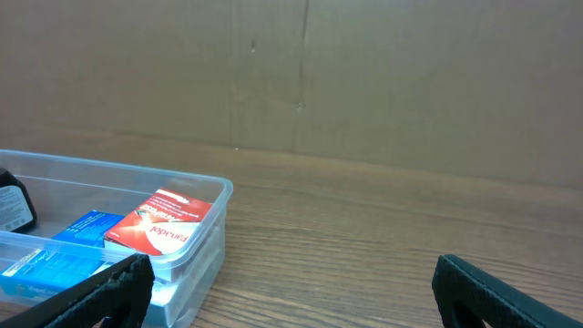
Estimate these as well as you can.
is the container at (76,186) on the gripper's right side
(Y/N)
N
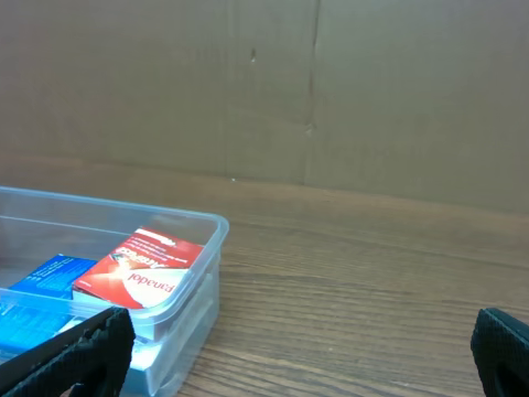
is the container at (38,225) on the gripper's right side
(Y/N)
N
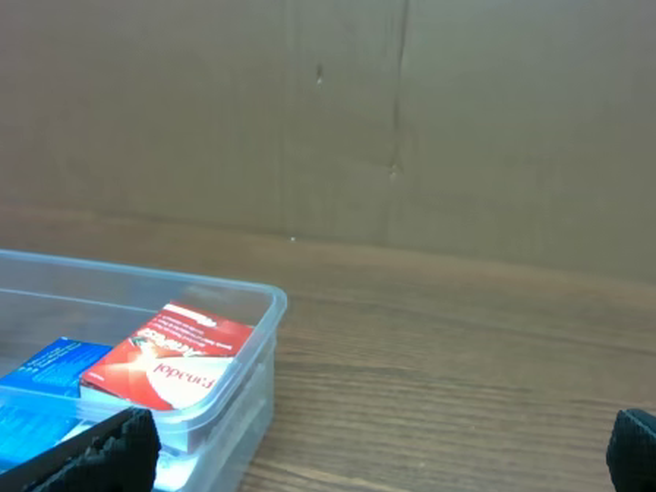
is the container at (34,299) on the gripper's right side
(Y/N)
N
